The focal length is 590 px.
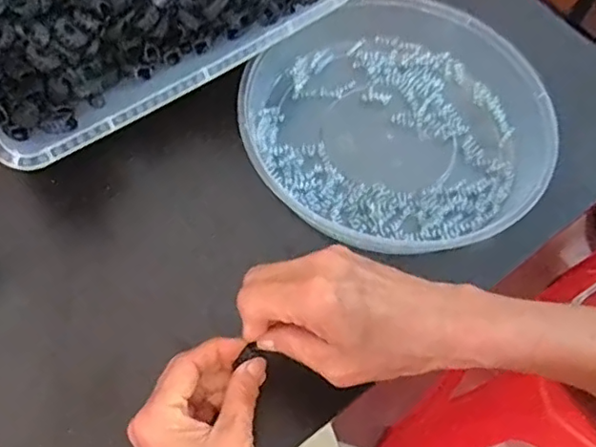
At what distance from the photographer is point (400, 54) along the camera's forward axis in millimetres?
531

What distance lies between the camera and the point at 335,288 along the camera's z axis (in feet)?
0.955

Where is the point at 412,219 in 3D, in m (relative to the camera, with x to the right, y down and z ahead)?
(0.085, -0.001, 0.448)

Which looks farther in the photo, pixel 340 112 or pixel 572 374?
pixel 340 112

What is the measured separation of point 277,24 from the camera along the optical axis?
1.478 feet

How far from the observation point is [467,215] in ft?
1.486

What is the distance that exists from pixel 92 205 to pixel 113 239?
3.1 cm

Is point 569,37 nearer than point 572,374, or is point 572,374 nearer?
point 572,374

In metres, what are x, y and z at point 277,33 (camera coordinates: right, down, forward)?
(-0.015, -0.135, 0.453)

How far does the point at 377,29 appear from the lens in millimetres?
533

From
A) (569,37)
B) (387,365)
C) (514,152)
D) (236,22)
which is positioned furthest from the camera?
(569,37)

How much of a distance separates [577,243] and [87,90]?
1.204 meters

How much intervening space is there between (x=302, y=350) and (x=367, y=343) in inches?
1.60

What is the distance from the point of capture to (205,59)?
44.8cm

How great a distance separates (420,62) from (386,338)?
306mm

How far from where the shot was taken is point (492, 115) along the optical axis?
1.677ft

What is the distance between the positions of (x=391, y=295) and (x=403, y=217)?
152 millimetres

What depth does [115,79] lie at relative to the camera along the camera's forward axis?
0.438 meters

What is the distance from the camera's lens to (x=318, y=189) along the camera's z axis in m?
0.451

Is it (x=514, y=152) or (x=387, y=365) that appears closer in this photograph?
(x=387, y=365)

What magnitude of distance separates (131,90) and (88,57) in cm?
3.5

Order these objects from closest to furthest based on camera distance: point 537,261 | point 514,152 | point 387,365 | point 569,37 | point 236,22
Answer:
point 387,365, point 236,22, point 514,152, point 569,37, point 537,261

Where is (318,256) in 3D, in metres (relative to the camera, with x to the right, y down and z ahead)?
(0.011, 0.018, 0.308)
